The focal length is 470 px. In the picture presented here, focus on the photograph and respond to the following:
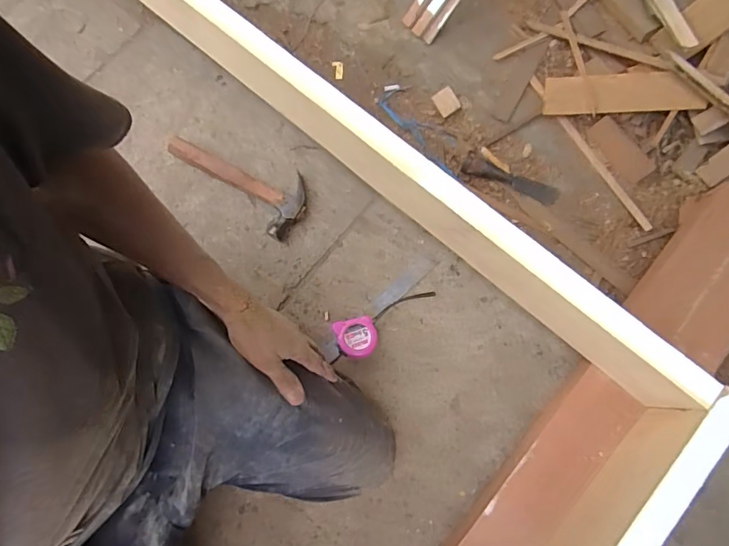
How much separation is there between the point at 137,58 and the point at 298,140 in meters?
0.384

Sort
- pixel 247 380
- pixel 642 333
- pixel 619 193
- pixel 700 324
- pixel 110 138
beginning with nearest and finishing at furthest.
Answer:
1. pixel 110 138
2. pixel 247 380
3. pixel 642 333
4. pixel 700 324
5. pixel 619 193

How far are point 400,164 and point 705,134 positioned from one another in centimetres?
60.5

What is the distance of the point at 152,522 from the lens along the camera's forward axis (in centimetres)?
55.4

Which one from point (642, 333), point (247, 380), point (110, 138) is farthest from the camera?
point (642, 333)

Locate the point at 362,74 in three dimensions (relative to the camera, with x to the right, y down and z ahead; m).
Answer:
(-0.003, -0.405, 0.963)

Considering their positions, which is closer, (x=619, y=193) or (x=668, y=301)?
(x=668, y=301)

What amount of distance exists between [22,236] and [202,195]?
0.650m

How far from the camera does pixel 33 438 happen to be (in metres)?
0.280

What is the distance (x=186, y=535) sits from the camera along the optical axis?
0.731 metres

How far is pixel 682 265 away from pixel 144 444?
0.837 meters

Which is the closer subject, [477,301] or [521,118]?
[477,301]

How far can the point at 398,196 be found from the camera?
0.750 meters

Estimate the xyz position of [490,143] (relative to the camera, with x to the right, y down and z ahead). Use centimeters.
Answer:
(24.6, -25.4, 92.4)

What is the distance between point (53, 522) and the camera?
1.051ft

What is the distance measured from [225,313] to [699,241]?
780 mm

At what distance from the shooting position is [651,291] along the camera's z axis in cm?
79.5

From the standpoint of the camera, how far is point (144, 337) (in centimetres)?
49.6

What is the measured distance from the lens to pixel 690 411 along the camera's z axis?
610 millimetres

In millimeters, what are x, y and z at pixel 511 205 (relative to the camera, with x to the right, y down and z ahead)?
(279, -129, 899)

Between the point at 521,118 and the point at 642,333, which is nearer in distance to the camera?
the point at 642,333

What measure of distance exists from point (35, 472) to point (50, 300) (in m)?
0.111

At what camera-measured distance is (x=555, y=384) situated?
2.534 feet
